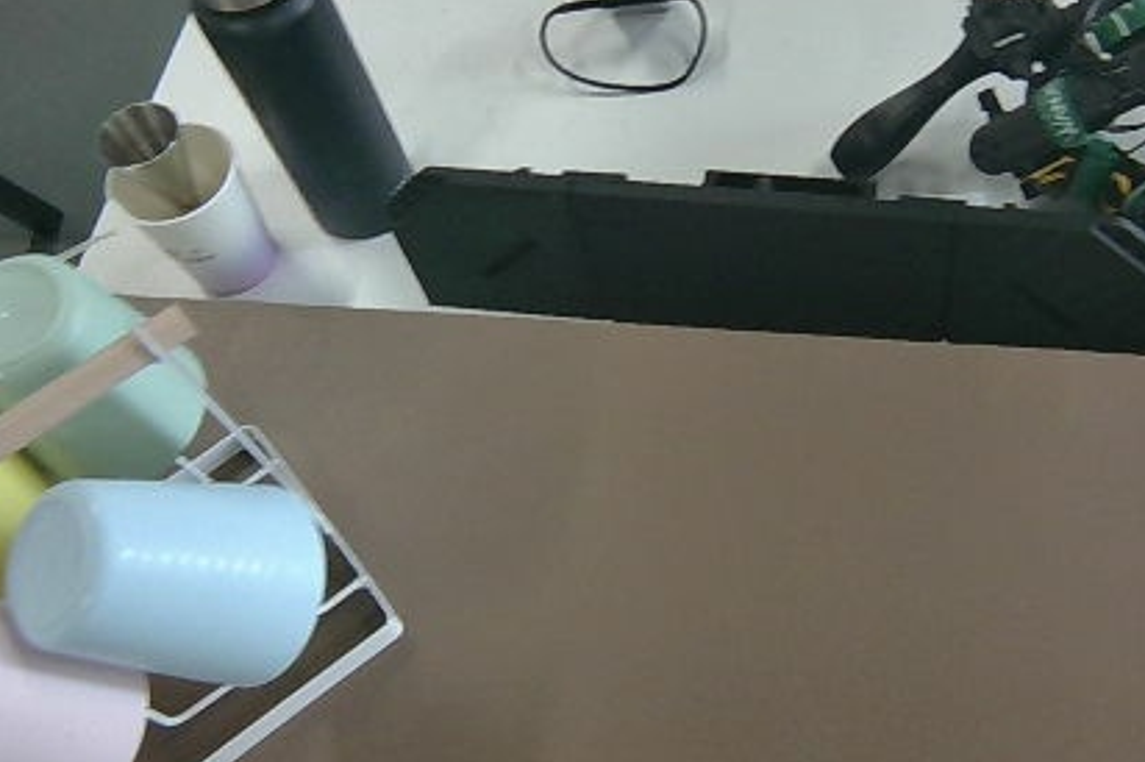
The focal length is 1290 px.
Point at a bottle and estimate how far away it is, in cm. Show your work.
Position in the image: (268, 15)
Endpoints: (234, 78), (336, 17)
Span in pixels = √((336 - 234)² + (78 - 17)²) = 119 px
Actual span ≈ 6.6 cm
Depth = focal length × actual span / span in pixels = 1290 × 6.6 / 119 = 71.5 cm
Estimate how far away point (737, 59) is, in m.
0.883
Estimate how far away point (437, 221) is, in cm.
68.2
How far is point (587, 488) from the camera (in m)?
0.606
